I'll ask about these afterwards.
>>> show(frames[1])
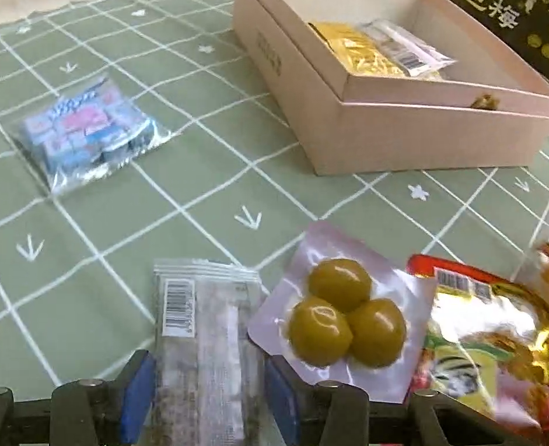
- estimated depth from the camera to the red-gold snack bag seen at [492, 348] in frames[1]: 17.7 centimeters
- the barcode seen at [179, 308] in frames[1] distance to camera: 16.7 centimeters
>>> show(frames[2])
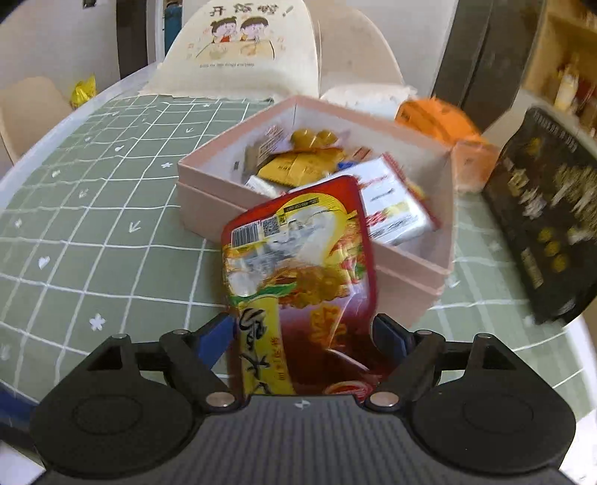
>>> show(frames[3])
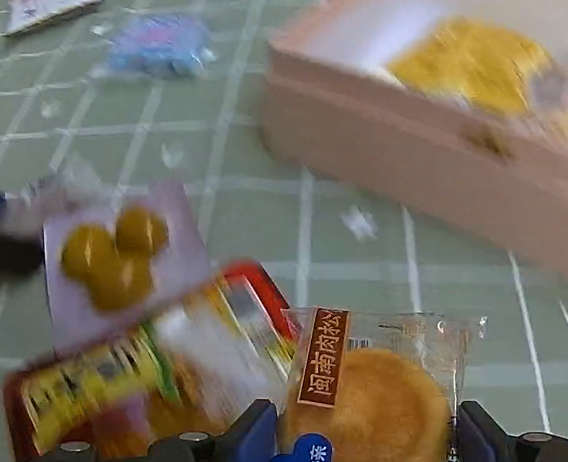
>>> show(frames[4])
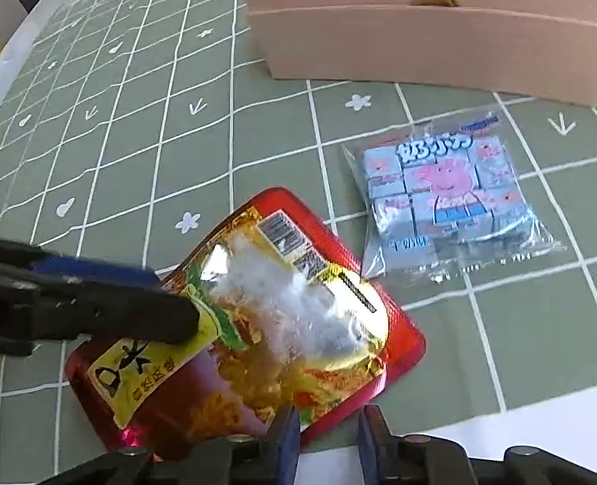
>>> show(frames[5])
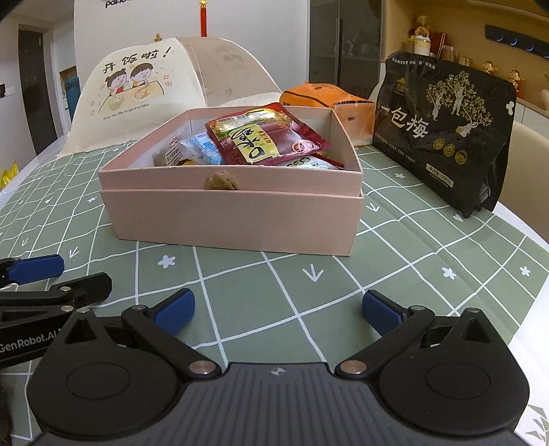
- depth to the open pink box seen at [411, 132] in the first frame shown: 24.1 centimeters
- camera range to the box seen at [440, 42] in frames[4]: 22.2 centimeters
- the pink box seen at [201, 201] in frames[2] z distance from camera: 18.9 centimeters
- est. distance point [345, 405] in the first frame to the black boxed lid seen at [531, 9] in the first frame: 49.1 centimeters
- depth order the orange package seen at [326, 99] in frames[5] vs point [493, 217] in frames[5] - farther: the orange package seen at [326, 99] in frames[5]
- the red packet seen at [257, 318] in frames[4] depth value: 16.0 centimeters
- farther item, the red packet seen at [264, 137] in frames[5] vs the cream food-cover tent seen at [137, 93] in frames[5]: the cream food-cover tent
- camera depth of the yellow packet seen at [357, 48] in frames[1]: 32.4 centimeters
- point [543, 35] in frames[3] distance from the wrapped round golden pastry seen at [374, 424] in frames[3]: 30.9 centimeters
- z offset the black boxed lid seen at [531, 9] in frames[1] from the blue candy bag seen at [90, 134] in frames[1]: 16.0 centimeters
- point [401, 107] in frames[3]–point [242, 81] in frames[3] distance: 13.9 centimeters
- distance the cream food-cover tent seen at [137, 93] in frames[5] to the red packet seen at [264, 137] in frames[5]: 40.2 centimeters
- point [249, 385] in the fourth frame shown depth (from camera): 15.6 centimeters
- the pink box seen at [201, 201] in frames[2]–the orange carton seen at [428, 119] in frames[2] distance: 30.8 centimeters
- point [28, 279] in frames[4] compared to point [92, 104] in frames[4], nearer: point [28, 279] in frames[4]
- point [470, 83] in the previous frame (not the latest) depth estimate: 23.6 centimeters
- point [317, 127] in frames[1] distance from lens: 23.9 centimeters
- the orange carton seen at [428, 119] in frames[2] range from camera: 31.5 centimeters
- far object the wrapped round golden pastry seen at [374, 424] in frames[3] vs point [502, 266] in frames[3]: point [502, 266] in frames[3]
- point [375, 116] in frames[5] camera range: 35.5 centimeters
